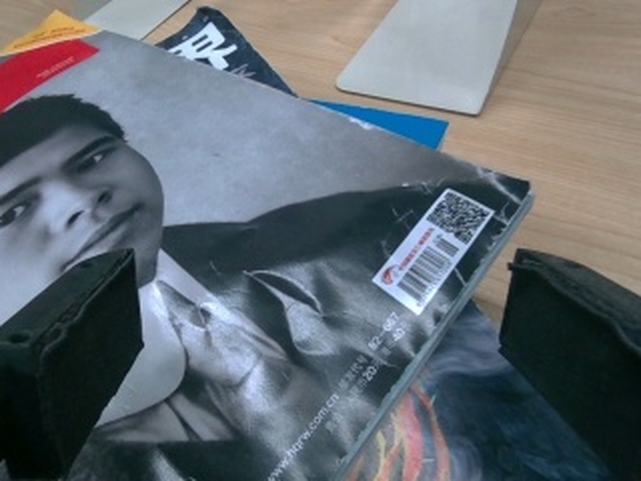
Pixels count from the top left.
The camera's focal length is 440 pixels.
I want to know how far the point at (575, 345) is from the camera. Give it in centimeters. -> 7.4
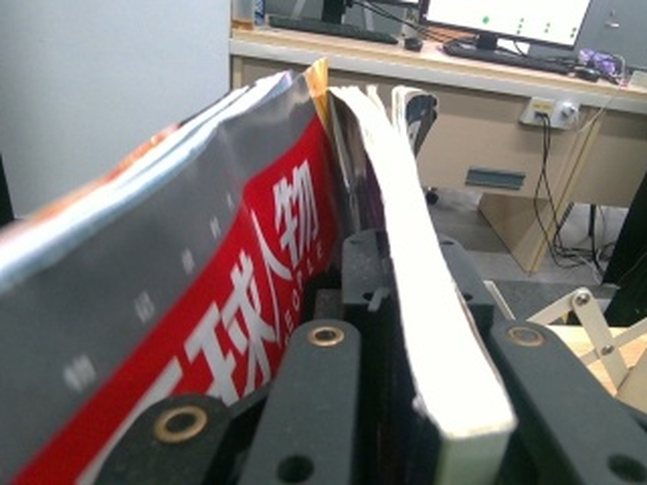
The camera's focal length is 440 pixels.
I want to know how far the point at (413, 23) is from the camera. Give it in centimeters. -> 163.8
